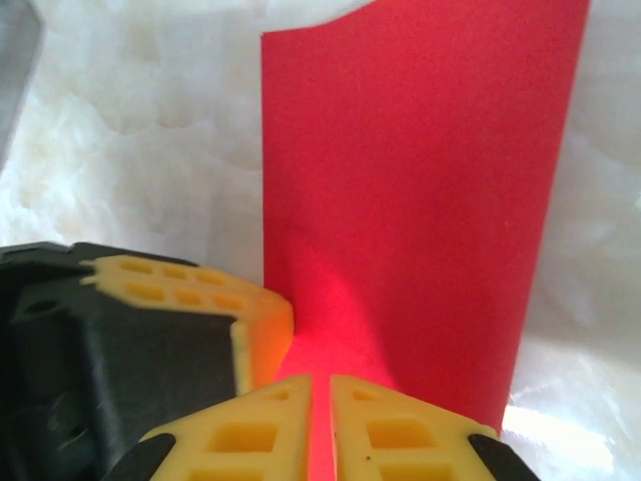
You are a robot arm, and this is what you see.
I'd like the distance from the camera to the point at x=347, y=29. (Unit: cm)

10.7 cm from the camera.

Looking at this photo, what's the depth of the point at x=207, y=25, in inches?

Estimated at 5.1 in.

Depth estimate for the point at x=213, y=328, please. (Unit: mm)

It's about 98 mm away.

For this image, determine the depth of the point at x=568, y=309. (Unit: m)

Close to 0.097 m.

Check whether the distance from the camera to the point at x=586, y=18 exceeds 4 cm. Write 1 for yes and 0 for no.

1

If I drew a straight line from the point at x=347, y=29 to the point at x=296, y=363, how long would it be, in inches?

They're about 4.3 in apart.

